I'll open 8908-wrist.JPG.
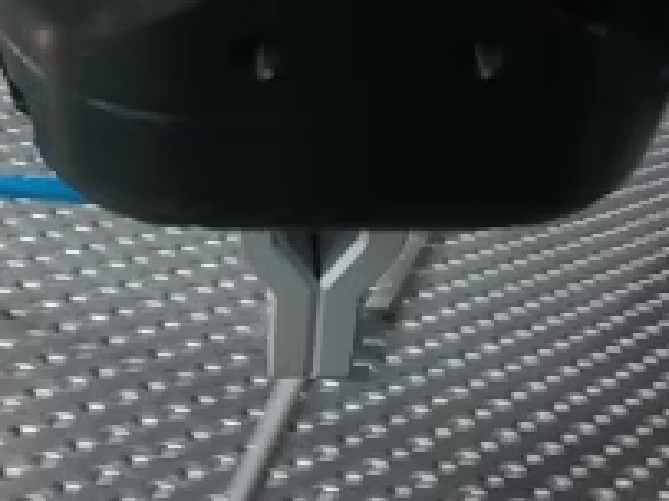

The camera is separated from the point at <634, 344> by 532 millimetres.
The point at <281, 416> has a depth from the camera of 262 millimetres.
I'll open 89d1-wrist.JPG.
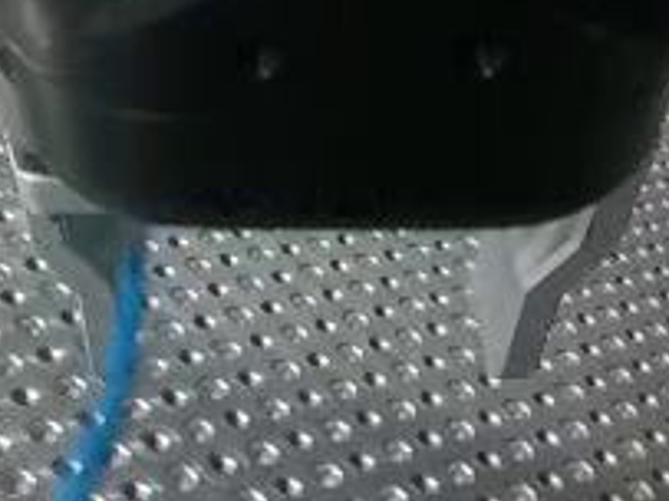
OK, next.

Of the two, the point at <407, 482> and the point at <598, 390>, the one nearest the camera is the point at <407, 482>.
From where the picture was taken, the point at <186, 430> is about 289 millimetres away.
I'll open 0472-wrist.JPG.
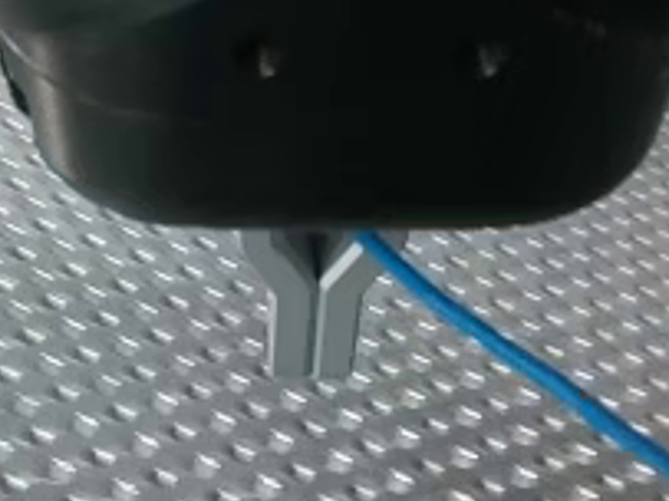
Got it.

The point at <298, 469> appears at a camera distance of 318 millimetres.
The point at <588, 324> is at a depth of 416 millimetres.
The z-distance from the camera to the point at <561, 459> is 351 millimetres.
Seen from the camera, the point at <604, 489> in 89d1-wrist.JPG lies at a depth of 327 millimetres.
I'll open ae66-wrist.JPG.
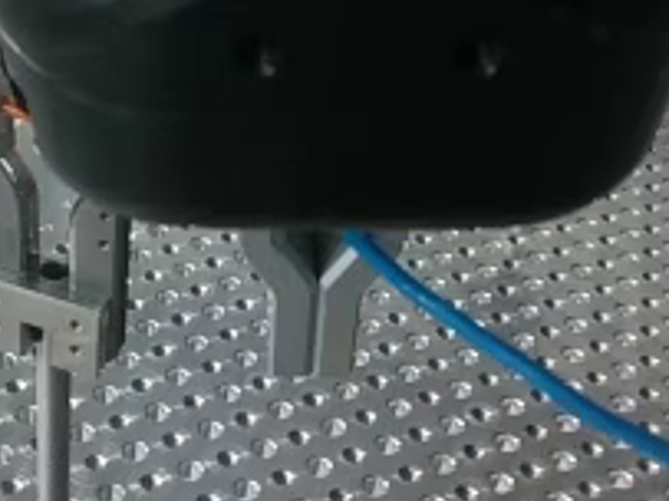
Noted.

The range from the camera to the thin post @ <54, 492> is 251 millimetres.
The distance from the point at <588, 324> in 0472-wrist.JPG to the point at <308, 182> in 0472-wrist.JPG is 344 millimetres.
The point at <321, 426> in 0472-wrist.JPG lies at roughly 334 millimetres from the camera.
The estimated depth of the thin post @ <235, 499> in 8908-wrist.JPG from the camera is 278 millimetres.
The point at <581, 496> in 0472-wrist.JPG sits 343 millimetres from the camera.
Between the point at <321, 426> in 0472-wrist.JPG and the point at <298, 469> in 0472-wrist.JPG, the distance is 21 millimetres.
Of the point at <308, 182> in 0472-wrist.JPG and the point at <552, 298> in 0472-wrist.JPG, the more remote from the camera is the point at <552, 298> in 0472-wrist.JPG.
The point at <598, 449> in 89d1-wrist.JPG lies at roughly 343 millimetres from the camera.
